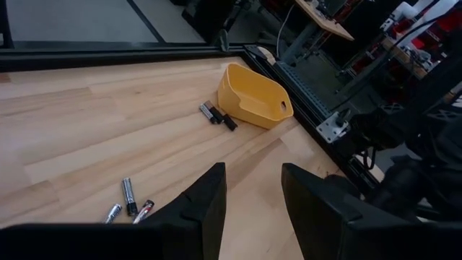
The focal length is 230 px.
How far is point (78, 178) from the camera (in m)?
0.256
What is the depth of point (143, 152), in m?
0.317
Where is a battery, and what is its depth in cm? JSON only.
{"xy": [132, 209], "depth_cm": 26.0}
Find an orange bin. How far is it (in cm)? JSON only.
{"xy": [254, 100], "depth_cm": 53.3}
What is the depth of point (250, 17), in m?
3.390
